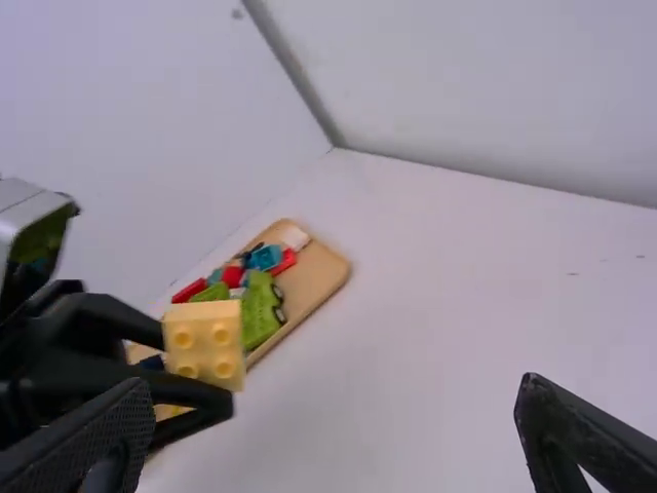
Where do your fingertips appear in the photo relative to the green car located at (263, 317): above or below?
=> The fingertips appear below the green car located at (263, 317) in the photo.
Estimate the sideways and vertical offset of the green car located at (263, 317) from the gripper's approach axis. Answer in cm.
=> The in-plane displacement from the gripper axis to the green car located at (263, 317) amounts to 8.2 cm to the left and 21.1 cm down.
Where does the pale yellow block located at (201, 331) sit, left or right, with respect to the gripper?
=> It's left for the pale yellow block located at (201, 331).
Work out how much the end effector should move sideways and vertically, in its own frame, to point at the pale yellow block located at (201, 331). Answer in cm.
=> The in-plane displacement from the gripper axis to the pale yellow block located at (201, 331) amounts to 5.7 cm to the left and 3.6 cm down.
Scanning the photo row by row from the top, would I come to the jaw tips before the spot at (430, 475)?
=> Yes.
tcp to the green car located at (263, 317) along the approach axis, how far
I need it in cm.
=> Close to 33.1 cm.
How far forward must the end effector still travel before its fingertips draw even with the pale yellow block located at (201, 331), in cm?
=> Around 7.3 cm to go.
